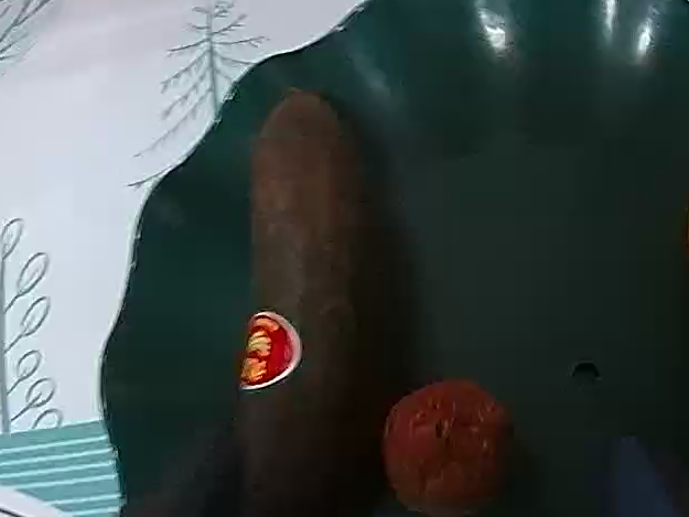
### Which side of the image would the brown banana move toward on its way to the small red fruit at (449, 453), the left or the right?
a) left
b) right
b) right

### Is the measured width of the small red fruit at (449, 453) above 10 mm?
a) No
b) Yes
b) Yes

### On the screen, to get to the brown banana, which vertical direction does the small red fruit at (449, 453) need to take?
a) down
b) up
b) up

